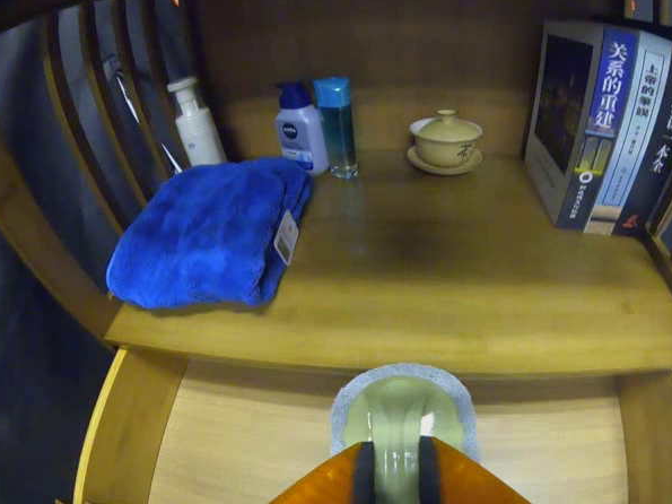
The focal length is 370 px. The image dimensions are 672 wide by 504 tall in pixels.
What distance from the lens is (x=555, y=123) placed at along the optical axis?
325mm

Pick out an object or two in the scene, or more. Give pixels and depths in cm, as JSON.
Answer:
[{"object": "white-and-blue bottle", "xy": [299, 131], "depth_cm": 42.6}, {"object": "folded blue towel", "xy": [206, 236], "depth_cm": 30.8}, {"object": "white pump bottle", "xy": [194, 120], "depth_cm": 40.3}, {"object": "saucer", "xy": [461, 168], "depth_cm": 41.9}, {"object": "open wooden drawer", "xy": [228, 457], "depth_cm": 31.8}, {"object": "countertop", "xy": [454, 276], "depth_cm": 30.6}]

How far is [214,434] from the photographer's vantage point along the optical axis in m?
0.340

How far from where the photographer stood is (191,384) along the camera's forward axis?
393 millimetres

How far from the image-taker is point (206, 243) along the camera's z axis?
299 mm

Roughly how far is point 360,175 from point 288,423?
347 mm

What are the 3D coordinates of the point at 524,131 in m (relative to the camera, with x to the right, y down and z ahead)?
(0.251, -0.204, 0.445)

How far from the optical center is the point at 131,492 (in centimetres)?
26.3

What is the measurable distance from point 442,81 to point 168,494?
2.123 ft

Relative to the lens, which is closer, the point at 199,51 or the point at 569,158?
the point at 569,158

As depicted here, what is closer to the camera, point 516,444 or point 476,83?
point 516,444

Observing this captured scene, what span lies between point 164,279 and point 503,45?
18.80 inches

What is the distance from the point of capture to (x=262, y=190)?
33.3cm

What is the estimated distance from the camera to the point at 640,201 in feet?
0.909

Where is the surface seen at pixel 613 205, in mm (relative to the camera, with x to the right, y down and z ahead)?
(271, -66, 292)

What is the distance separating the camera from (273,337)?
0.932ft

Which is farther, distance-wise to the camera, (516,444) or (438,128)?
(438,128)

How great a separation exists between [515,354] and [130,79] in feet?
1.560
